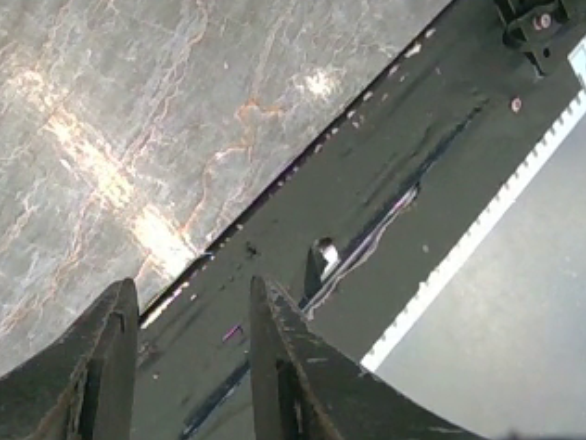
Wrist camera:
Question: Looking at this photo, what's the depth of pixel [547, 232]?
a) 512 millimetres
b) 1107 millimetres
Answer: a)

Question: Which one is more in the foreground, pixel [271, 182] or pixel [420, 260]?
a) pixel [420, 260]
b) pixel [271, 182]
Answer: b)

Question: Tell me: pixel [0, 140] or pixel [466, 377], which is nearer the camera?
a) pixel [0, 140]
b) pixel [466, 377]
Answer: a)

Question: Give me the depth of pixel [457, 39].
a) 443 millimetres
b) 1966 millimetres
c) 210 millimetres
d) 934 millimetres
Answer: a)

